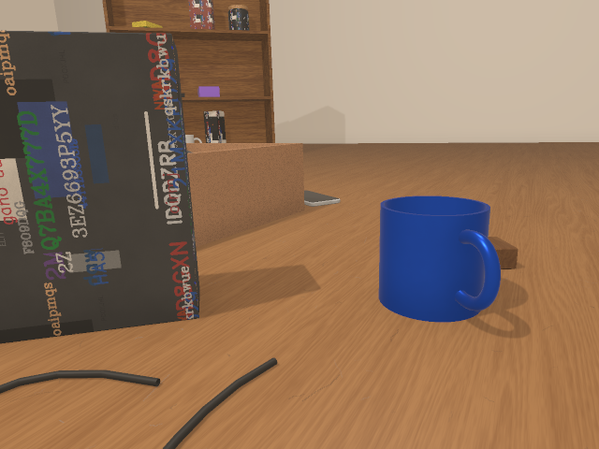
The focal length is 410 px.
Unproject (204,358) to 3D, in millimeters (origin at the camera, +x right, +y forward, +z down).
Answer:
(-64, 273, 90)

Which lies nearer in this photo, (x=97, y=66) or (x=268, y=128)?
(x=97, y=66)

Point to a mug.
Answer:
[436, 258]

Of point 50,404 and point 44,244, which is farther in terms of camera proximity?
point 44,244

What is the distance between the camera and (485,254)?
0.886 ft

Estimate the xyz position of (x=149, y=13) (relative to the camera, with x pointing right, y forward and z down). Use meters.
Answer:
(-0.646, 1.744, -0.907)

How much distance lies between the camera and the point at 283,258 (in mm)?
473

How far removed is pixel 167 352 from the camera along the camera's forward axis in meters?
0.282

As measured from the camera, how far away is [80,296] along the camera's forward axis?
11.99 inches

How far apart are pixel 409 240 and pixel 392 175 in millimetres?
911

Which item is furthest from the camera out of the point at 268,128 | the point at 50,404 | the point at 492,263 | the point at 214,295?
the point at 268,128

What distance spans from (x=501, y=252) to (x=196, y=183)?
0.361m

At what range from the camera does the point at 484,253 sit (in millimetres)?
271

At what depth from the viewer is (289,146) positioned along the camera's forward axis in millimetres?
675

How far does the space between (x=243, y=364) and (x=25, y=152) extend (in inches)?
8.08

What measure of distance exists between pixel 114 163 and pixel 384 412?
0.240 meters

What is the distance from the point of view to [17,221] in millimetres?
283

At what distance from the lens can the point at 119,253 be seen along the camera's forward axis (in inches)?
11.96
